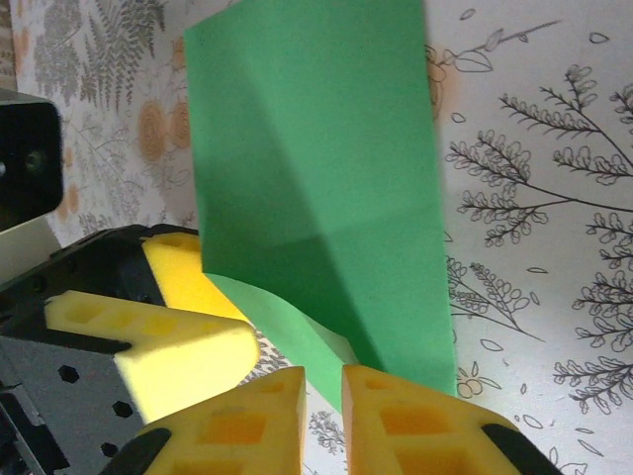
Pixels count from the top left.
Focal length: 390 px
The real-world distance between the surface at (118,320) and the surface at (505,314) is approximately 4.6 in.
From the camera's viewpoint, the farther of the surface at (267,415) and the surface at (511,215) is the surface at (511,215).
By my estimate, the paper located at (297,332) is 5.8 in from the camera.
In camera coordinates, the surface at (146,235) has a depth of 6.8 in.
The range offset of the surface at (505,314) beyond the surface at (397,389) is 1.5 in.
Out of the surface at (292,55) and the surface at (118,320), the one further from the camera is the surface at (292,55).
The estimated distance from the surface at (146,235) to the paper located at (297,332) is 3.3 in.
